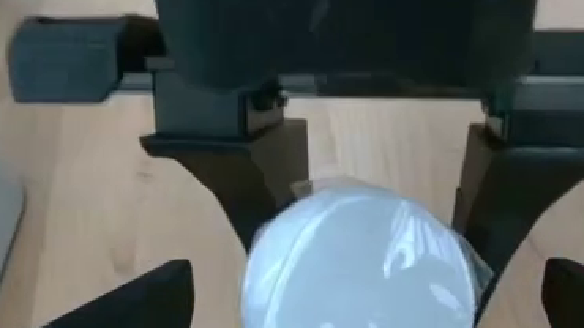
Input: Camera-to-white cap seen at x=360, y=279 range?
Output: 9.8 cm.
Input: Sideways move to line up with the white cap seen at x=360, y=279, please.
Output: 0.3 cm to the left.
